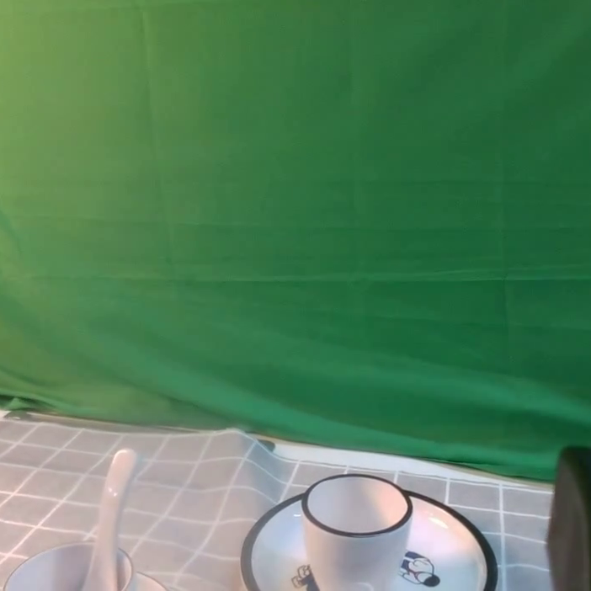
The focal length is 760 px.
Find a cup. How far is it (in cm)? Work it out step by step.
Position in the image: (357, 505)
Edge pixels: (304, 532), (408, 532)
Apparent size = 408 − 304 = 104 px
Real size ≈ 7.0 cm
Depth = focal length × real size / apparent size = 760 × 7.0 / 104 = 51.2 cm
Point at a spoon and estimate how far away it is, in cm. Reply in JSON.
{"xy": [114, 505], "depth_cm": 46.1}
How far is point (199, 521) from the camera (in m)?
0.636
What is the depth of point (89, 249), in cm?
77.1
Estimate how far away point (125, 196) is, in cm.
74.0
